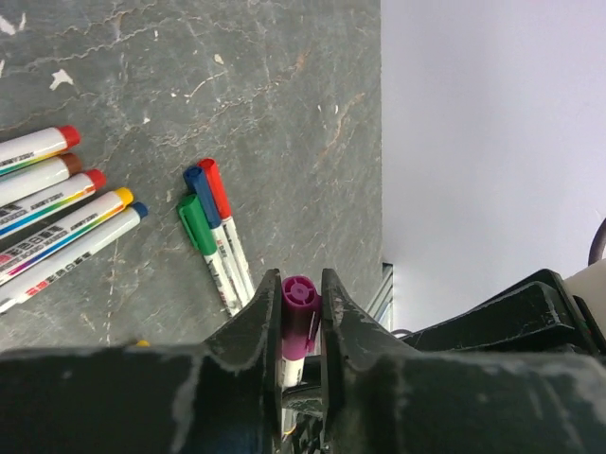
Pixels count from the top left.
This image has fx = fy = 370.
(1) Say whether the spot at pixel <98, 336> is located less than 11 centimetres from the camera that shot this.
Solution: No.
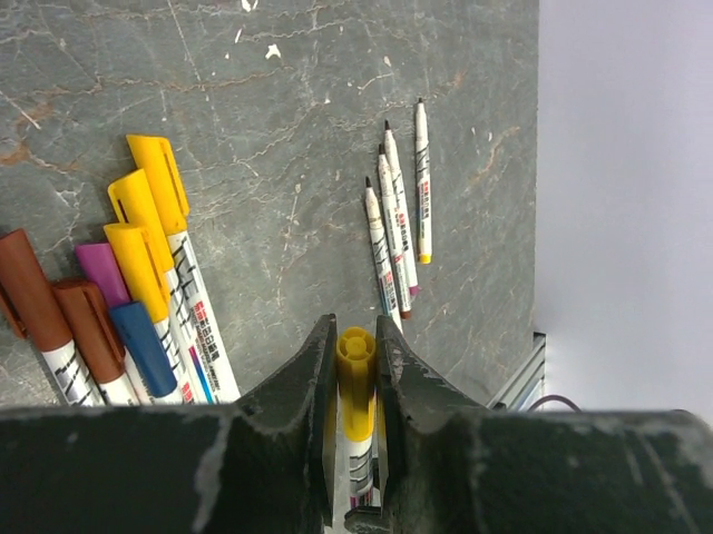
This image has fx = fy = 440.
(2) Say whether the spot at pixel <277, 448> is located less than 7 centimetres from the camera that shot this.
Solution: Yes.
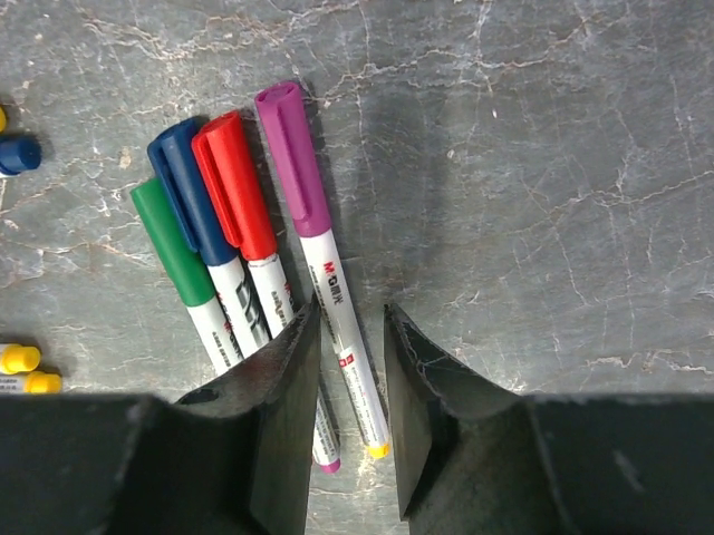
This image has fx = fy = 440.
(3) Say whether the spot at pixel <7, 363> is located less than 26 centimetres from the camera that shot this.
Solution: Yes.
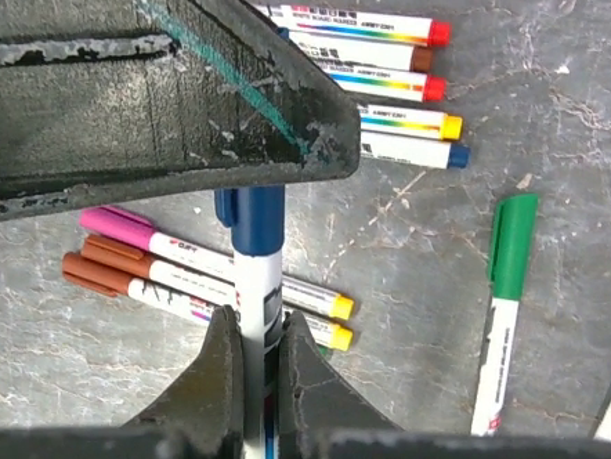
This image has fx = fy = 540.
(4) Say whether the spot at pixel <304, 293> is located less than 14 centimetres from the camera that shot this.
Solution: No.
